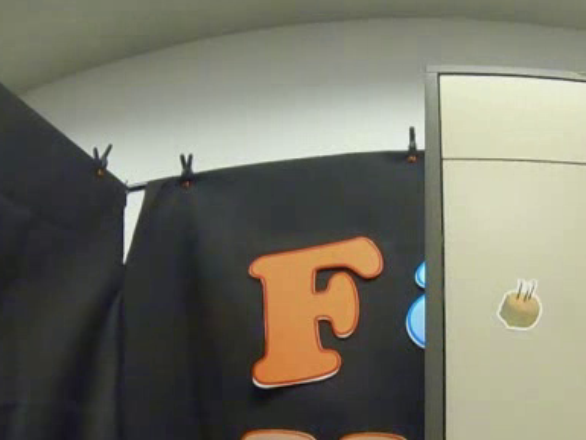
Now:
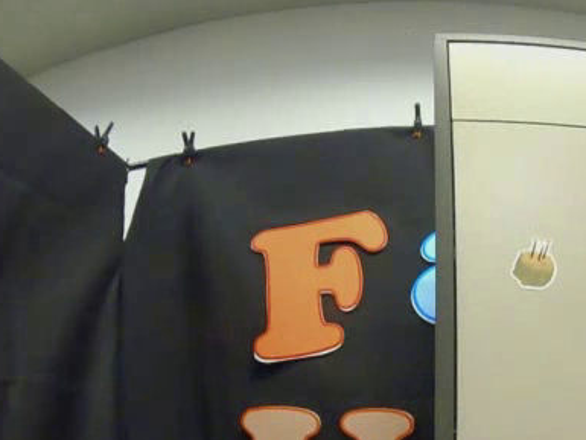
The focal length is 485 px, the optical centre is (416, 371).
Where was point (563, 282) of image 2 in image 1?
[549, 321]
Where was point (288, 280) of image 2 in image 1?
[285, 307]
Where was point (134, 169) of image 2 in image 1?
[133, 191]
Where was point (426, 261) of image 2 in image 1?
[419, 287]
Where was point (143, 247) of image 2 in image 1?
[143, 271]
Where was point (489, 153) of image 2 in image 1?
[477, 191]
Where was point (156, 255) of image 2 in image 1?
[155, 279]
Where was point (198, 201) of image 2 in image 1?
[196, 225]
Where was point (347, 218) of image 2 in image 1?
[343, 244]
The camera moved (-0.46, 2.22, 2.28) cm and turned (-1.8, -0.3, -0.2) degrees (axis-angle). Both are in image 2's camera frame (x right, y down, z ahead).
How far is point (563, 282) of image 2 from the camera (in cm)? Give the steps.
In image 1: (549, 321)
Lens distortion: too large to triangulate
Depth ≈ 39.0 cm
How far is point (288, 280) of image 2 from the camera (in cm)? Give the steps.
In image 1: (285, 307)
Lens distortion: too large to triangulate
Depth ≈ 89.2 cm
